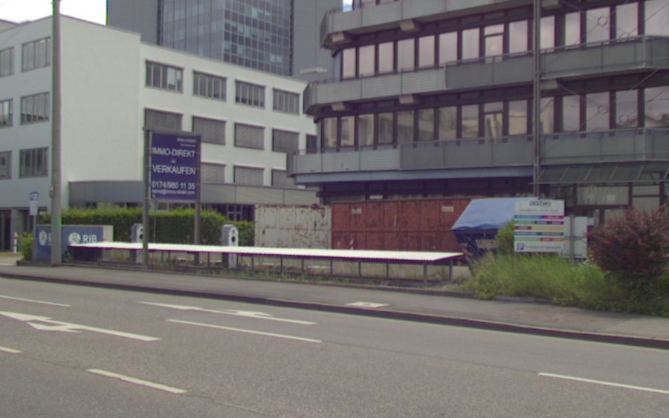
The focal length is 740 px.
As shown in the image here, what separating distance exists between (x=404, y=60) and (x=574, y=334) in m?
29.3

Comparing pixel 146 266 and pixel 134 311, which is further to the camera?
pixel 146 266

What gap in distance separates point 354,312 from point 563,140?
21196mm

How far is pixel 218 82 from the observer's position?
212ft

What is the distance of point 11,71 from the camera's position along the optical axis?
171ft

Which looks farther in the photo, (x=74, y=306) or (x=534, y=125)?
(x=534, y=125)

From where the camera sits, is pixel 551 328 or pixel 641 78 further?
pixel 641 78

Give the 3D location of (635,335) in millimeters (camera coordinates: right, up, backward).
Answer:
(4111, -1678, -10286)

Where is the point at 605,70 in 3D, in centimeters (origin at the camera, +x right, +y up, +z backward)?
(1146, 570, -3164)

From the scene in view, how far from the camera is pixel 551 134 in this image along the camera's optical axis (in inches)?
1310

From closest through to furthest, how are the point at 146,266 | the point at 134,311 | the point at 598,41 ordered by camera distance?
the point at 134,311, the point at 146,266, the point at 598,41

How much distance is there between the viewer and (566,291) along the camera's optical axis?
13.6 m

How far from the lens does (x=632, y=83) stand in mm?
31096

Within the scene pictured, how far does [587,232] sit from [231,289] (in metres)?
7.39

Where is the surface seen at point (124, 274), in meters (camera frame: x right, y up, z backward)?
(-5.69, -1.71, -19.96)

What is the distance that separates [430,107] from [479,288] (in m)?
23.5

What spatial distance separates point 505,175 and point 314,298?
75.9 ft

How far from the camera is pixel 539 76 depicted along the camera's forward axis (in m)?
32.1

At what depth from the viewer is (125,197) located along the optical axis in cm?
4685

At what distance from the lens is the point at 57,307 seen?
1225 centimetres

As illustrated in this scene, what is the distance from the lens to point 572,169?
102 feet

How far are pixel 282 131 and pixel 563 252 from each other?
2196 inches

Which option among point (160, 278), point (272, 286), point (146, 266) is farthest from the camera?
point (146, 266)
